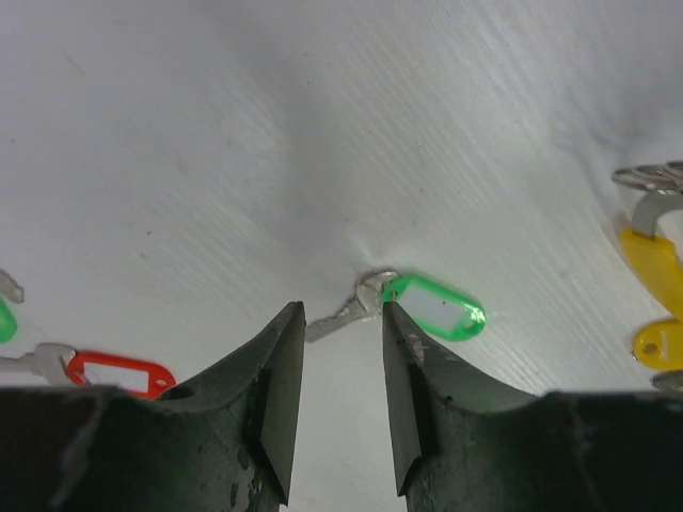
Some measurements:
### How far away does the point at (61, 275) sit from the point where this was shot (cm)?
17.0 cm

### How far away does the point at (208, 198) sit from the point where this was shot (cm)?
15.3 cm

### How far away does the point at (539, 212) sit from the point where this was shot (cm)?
15.3 cm

### How far away does the point at (278, 232) sit from the point where this was shot (cm)?
15.9 cm

### How far away does the point at (338, 345) sit from the point where this was shot (cm)?
18.6 cm

### How far away does the point at (45, 340) sit from the point where this was shot (cm)?
18.8 cm

### How far does the camera sit from the point at (321, 94) (cm)?
13.4 cm

